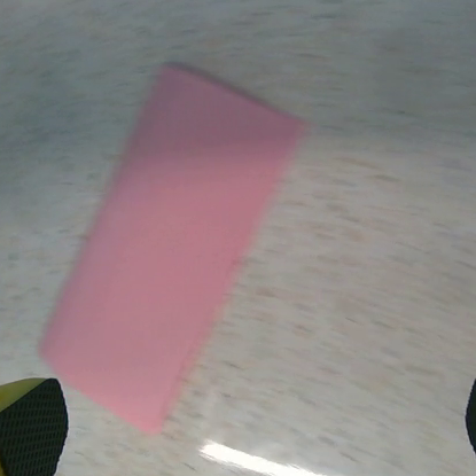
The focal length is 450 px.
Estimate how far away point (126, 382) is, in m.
0.262
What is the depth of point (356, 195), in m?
0.216
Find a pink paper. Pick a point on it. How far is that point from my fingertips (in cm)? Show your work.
Where the fingertips would meet: pixel (266, 400), depth ≈ 9.3 cm
Pink paper: pixel (208, 151), depth ≈ 24.8 cm
Forward = object depth − fingertip depth = 24.8 − 9.3 = 15.5 cm
Right of the fingertips ≈ -3.0 cm
Down from the fingertips ≈ -8.0 cm
Distance = √(forward² + right² + down²) = √(15.5² + (-3.0)² + (-8.0)²) = 17.7 cm
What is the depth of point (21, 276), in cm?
29.8
